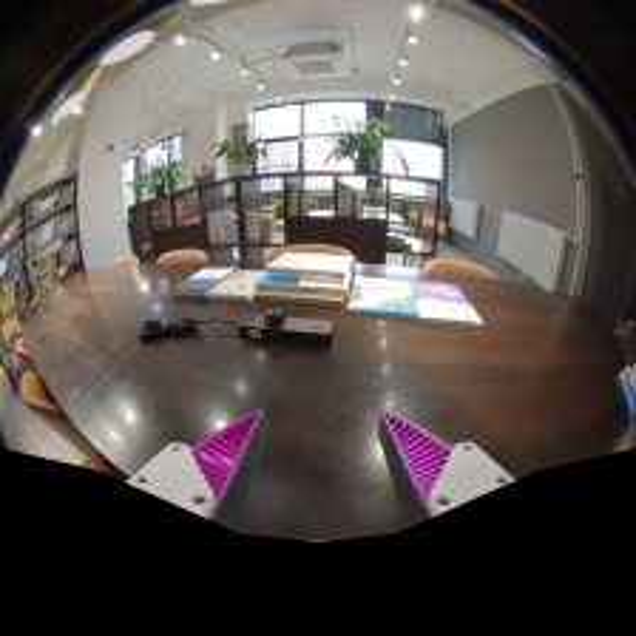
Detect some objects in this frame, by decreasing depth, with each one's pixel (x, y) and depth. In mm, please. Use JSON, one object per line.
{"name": "white radiator", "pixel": [464, 217], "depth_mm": 4170}
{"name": "green potted plant", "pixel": [160, 180], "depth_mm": 1835}
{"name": "green potted plant", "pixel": [239, 151], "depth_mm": 1774}
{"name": "green potted plant", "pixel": [356, 143], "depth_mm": 1491}
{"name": "orange chair", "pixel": [177, 256], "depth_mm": 1255}
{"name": "orange chair", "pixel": [438, 265], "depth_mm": 1022}
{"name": "book", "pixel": [205, 279], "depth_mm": 828}
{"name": "book", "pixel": [239, 285], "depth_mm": 799}
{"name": "book", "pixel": [373, 296], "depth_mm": 713}
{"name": "book", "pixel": [322, 268], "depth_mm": 702}
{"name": "book", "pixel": [296, 285], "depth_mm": 699}
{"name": "book", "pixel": [438, 302], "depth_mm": 679}
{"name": "black power strip", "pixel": [293, 330], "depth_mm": 529}

